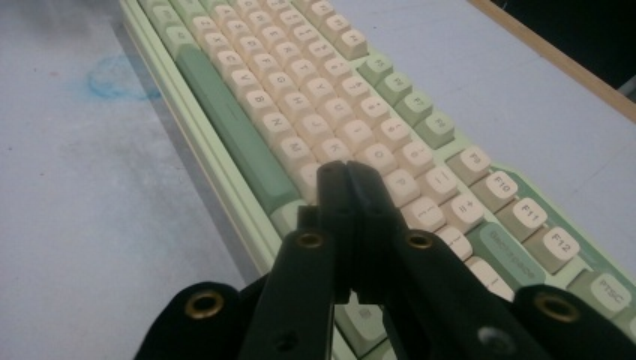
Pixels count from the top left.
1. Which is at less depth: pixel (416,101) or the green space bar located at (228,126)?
the green space bar located at (228,126)
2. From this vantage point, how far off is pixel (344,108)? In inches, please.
about 7.4 in
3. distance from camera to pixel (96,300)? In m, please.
about 0.135 m
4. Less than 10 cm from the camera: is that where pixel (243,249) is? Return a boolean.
false
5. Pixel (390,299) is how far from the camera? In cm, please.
about 7.6 cm
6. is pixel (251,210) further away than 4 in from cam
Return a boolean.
true
